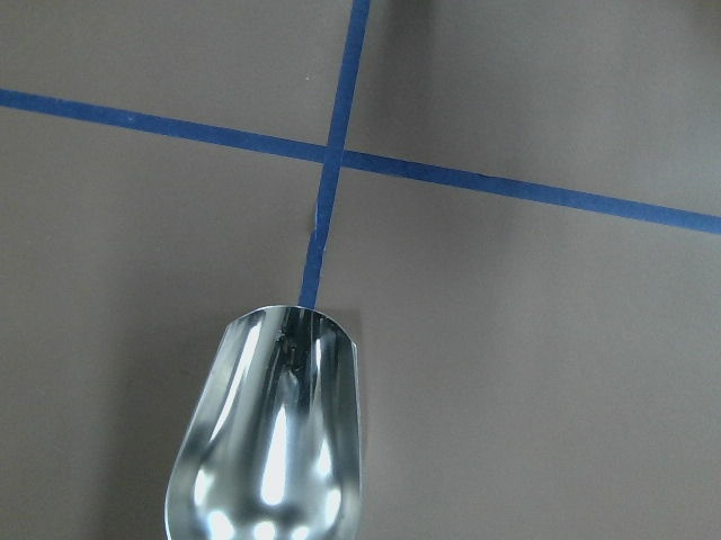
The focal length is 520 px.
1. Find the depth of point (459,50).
304mm
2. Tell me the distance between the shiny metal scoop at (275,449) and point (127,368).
100mm
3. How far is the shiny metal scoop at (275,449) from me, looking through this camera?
273mm
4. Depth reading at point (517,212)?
305mm
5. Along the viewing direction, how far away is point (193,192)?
300mm
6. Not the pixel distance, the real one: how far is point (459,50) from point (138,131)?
192mm
